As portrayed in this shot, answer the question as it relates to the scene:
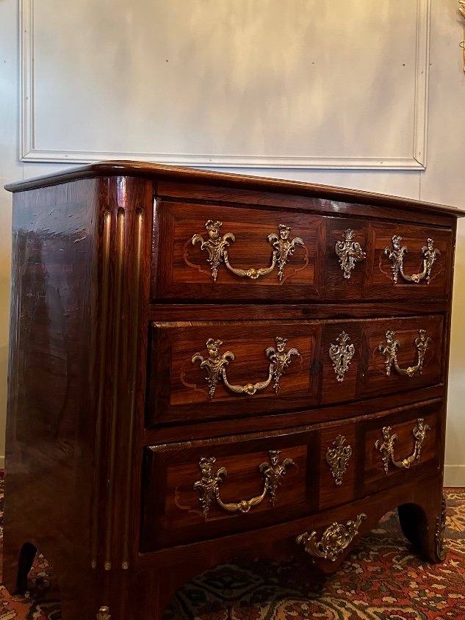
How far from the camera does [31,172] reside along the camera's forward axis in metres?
1.93

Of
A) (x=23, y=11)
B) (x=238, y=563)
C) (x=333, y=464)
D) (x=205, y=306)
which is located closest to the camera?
(x=205, y=306)

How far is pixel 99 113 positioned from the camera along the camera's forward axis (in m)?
1.91

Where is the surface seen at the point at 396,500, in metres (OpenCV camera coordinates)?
(0.42, 0.49, 1.41)

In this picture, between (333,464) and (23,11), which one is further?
(23,11)

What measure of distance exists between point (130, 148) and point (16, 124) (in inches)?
16.7

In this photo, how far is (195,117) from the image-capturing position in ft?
6.33

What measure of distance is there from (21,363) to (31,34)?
1320mm

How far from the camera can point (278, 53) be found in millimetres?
1928

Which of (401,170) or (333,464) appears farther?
(401,170)

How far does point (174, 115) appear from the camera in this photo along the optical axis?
6.31ft

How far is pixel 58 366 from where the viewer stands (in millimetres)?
1062

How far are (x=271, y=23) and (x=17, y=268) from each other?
1.35 metres

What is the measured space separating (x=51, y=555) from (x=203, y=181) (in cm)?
82

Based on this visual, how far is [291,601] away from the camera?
52.3 inches

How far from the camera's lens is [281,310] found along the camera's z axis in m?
1.12

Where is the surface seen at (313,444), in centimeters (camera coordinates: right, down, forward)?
(18, 30, 119)

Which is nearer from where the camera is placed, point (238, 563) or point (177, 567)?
point (177, 567)

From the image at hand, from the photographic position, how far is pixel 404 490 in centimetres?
143

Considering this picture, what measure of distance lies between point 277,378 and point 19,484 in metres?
0.64

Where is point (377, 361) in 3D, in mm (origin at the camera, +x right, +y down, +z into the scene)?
(353, 125, 1312)

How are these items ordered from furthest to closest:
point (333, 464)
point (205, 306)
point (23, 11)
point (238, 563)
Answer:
point (23, 11), point (238, 563), point (333, 464), point (205, 306)

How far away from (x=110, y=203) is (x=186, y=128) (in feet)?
3.71
